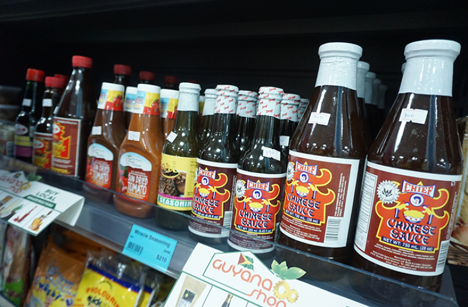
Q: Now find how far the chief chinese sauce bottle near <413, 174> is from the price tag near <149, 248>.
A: I'd say 30.2 cm.
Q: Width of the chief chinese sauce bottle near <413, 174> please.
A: It measures about 9.1 cm.
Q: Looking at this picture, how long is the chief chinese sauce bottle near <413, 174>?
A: I'd put the chief chinese sauce bottle near <413, 174> at 23.7 cm.
